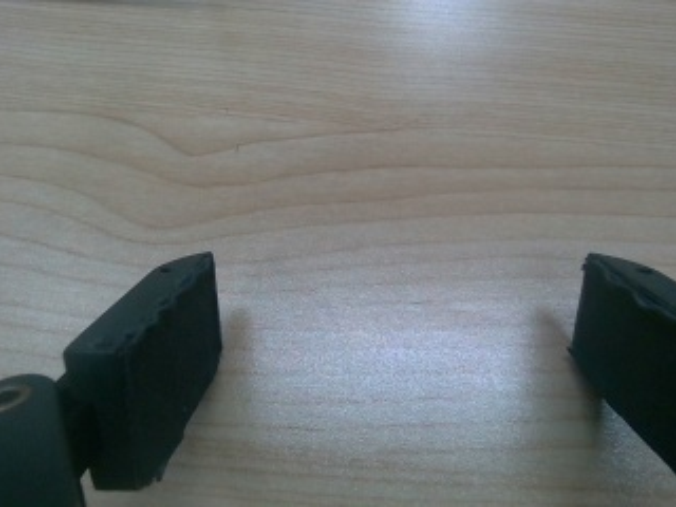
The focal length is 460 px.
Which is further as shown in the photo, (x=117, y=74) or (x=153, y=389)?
(x=117, y=74)

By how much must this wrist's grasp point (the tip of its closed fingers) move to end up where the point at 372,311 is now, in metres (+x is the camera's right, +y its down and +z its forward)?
(-0.005, 0.009, 0.008)

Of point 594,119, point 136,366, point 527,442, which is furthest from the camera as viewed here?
point 594,119

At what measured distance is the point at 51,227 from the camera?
0.132 metres

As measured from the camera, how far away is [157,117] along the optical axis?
14.9cm

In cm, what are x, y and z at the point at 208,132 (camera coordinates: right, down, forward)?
(-4.1, -3.8, 14.6)

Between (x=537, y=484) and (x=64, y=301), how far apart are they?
124 mm

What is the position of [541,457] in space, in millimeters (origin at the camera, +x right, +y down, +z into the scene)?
(47, 47, 103)

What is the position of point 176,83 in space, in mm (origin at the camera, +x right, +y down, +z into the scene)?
(-54, -57, 155)

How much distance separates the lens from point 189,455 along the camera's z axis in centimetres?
10.5

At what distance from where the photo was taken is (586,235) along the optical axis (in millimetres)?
127

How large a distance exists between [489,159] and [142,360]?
11.2cm

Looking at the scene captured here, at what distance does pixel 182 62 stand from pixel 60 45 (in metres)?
0.044

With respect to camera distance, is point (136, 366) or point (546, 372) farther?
point (546, 372)

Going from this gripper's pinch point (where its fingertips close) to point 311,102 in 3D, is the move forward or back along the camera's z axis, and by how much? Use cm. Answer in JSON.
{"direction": "forward", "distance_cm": 3.8}

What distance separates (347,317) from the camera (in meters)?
0.119

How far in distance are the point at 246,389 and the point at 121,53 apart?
0.409ft

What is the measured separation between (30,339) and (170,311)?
69 mm

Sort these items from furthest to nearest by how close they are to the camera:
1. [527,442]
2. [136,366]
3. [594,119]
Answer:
[594,119] > [527,442] > [136,366]

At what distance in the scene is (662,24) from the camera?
6.32 inches

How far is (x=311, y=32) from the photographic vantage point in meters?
0.164

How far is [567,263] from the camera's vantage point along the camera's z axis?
0.124 metres

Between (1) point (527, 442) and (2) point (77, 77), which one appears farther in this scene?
(2) point (77, 77)

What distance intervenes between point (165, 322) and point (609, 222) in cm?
12.0

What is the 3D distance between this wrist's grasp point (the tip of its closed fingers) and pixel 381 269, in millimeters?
13

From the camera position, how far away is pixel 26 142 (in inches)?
5.71

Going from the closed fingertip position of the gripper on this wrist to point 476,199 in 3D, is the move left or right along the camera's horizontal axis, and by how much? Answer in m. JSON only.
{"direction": "right", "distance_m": 0.026}
